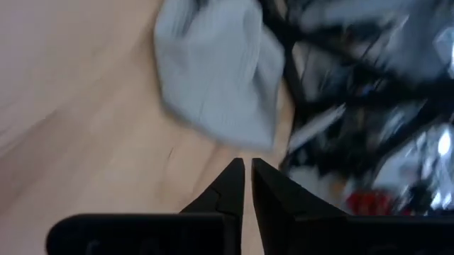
Prompt: teleop check: sideways distance from claw to the light grey towel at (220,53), in cm?
Response: 2.0 centimetres to the left.

Prompt: Report the distance the light grey towel lies ahead of the fingertips along the gripper's heading.
[a] 50.6 centimetres
[b] 35.1 centimetres
[c] 16.8 centimetres
[d] 24.3 centimetres
Response: c

